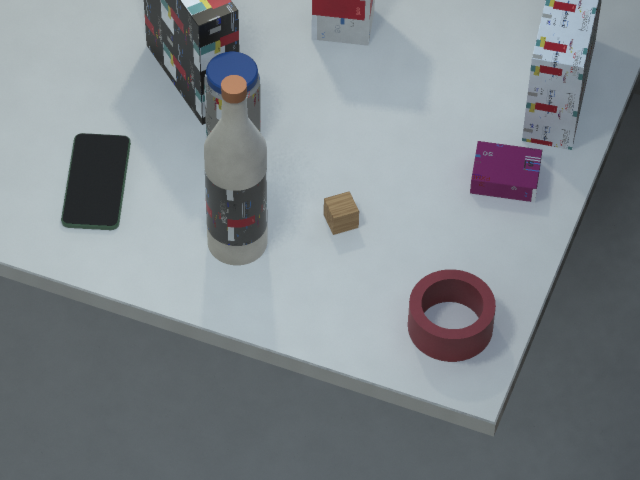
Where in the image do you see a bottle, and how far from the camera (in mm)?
(236,181), 2951 mm

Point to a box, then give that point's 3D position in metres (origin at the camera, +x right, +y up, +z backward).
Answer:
[190, 41], at (-0.165, 0.253, -3.126)

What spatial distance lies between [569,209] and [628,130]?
38.37 inches

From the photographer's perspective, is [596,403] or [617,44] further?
[596,403]

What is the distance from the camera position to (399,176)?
317.5 centimetres

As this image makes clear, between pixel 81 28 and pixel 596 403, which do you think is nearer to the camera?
pixel 81 28

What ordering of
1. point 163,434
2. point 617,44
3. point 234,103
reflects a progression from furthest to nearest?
point 163,434, point 617,44, point 234,103

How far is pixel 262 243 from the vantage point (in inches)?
121.14

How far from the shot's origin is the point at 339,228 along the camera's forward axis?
3.11 metres

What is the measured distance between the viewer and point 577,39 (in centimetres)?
310.5

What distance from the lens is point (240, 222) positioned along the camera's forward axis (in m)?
3.02

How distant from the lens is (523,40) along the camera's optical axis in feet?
10.90

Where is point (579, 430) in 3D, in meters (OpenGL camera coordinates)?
(0.394, -0.289, -3.723)

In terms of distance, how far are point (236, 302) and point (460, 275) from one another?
280 mm

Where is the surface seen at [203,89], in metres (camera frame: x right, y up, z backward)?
(-0.151, 0.195, -3.170)

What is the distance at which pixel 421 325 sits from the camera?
2971 millimetres

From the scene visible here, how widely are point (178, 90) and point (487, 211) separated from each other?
1.474 ft

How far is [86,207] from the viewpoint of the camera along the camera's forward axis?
3127mm

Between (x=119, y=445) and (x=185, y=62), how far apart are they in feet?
2.49
